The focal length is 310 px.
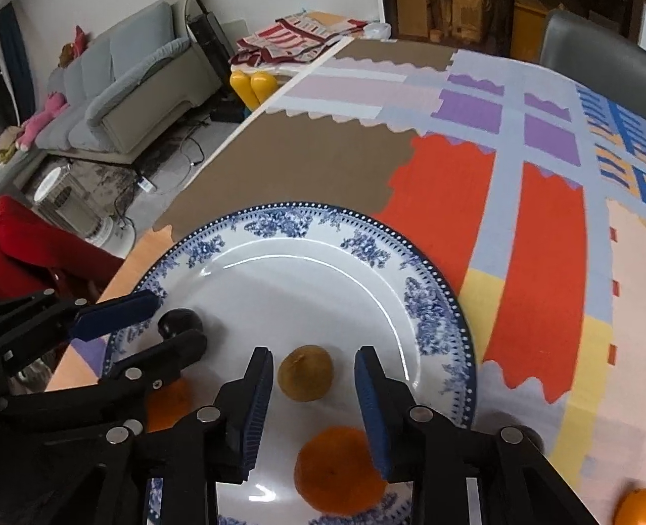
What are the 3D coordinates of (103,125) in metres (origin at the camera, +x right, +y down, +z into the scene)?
(-1.083, -0.696, 1.158)

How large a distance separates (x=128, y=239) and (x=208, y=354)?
4.760 feet

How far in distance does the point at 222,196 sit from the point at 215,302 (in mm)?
99

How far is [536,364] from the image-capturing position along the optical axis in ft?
0.45

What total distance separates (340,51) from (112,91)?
4.500 ft

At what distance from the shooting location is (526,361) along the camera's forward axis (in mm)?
138

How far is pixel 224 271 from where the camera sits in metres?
0.20

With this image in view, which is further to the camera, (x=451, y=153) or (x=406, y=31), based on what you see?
(x=406, y=31)

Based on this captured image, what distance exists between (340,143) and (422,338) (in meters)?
0.18

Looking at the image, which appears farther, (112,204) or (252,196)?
(112,204)

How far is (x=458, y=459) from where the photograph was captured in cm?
5.8

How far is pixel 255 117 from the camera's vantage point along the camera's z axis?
0.30 m

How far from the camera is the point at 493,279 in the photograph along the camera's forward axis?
168 mm

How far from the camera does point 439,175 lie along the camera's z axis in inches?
8.56

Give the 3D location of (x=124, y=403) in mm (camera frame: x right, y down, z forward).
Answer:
(-73, 52, 90)

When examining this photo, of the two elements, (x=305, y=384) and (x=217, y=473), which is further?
(x=305, y=384)

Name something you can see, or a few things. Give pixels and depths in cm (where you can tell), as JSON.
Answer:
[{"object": "orange fruit", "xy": [636, 516]}, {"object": "dark plum", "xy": [177, 321], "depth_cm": 15.9}, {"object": "blue-and-white plate", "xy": [309, 278], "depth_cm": 18.4}, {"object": "tan-brown fruit", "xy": [306, 373], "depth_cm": 13.9}, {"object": "sofa", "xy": [126, 86], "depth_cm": 114.4}]

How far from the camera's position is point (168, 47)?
1268 mm
